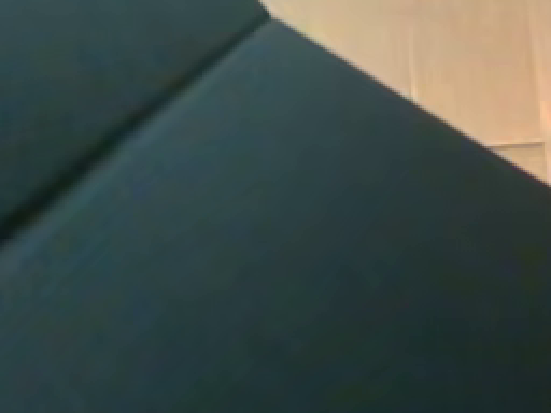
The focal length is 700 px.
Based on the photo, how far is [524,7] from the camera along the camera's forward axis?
91.3 cm

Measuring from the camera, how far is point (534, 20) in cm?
88.0

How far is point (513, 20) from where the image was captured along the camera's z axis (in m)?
0.92

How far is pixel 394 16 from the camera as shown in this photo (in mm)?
951

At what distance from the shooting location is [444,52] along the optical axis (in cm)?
96.5

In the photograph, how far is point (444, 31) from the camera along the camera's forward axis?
37.43 inches

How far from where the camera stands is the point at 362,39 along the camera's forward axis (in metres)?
0.97
